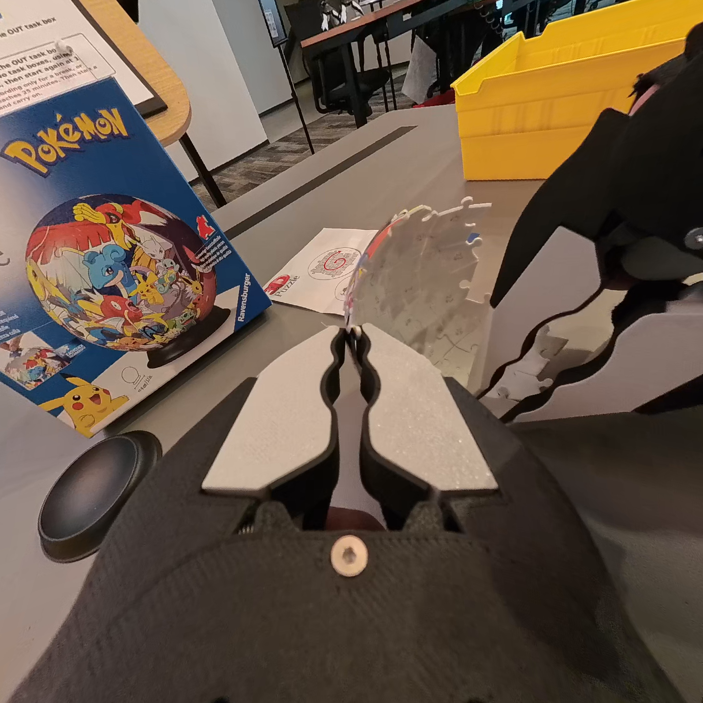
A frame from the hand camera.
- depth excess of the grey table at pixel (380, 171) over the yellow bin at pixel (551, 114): 20.9cm.
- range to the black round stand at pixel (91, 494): 20.5cm.
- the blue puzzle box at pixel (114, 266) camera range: 22.6cm.
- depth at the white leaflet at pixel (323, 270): 33.9cm.
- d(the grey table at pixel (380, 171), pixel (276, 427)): 53.3cm.
